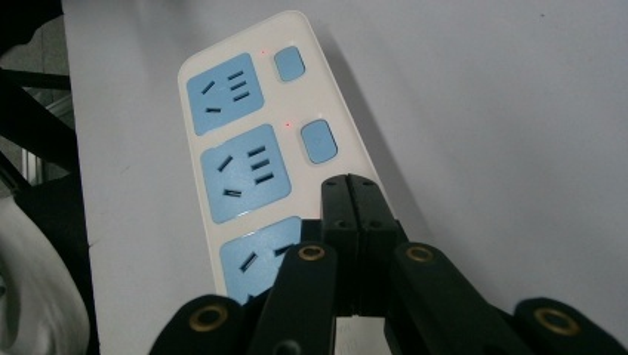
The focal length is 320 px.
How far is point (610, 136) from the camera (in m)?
0.12
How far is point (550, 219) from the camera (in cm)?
12.1
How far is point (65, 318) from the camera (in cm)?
25.9
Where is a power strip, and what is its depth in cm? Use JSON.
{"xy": [273, 136], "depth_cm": 13.1}
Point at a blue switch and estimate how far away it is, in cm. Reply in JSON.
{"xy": [289, 62], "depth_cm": 14.3}
